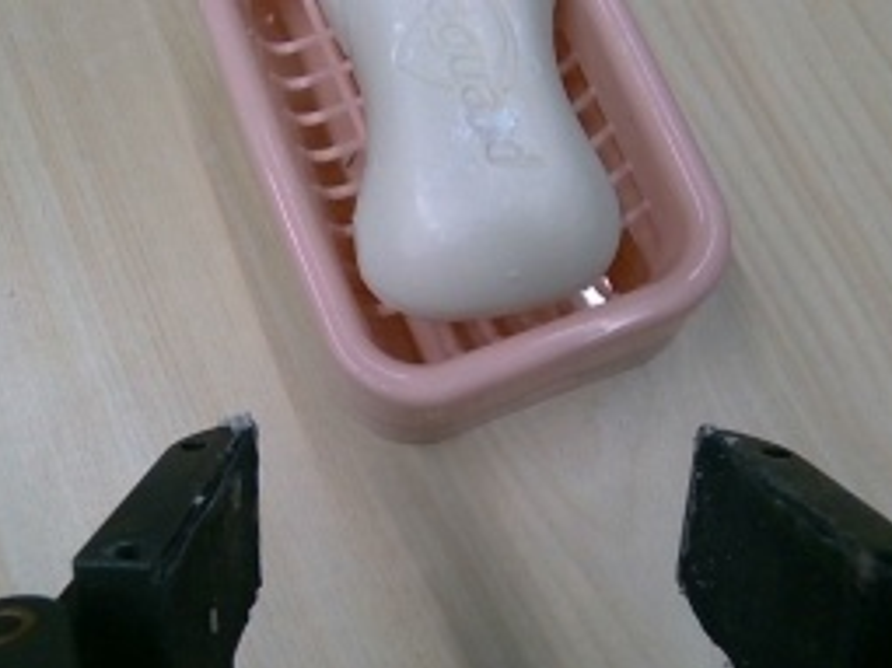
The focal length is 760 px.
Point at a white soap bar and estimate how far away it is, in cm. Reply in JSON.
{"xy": [487, 208], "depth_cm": 13.7}
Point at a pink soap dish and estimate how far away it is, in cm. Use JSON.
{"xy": [439, 375], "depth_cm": 14.5}
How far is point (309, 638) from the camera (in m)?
0.168
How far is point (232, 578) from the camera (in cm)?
8.7
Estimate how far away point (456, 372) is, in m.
0.146
